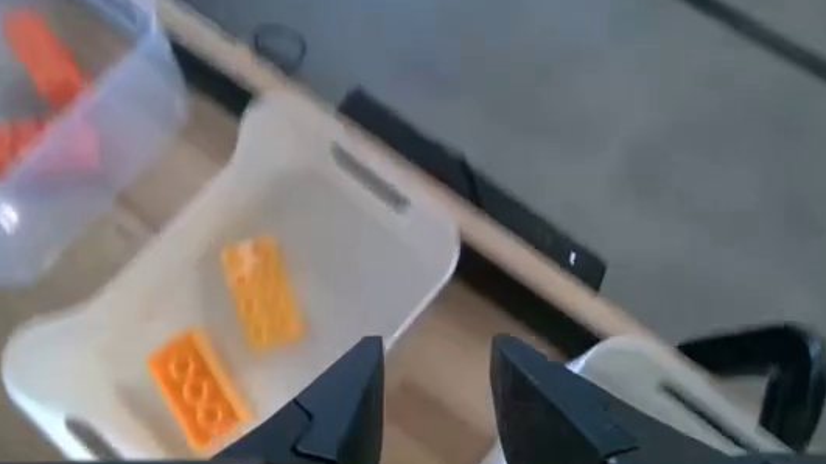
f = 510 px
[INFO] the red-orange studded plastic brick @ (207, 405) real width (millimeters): 35
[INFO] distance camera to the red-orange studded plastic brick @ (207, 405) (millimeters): 281
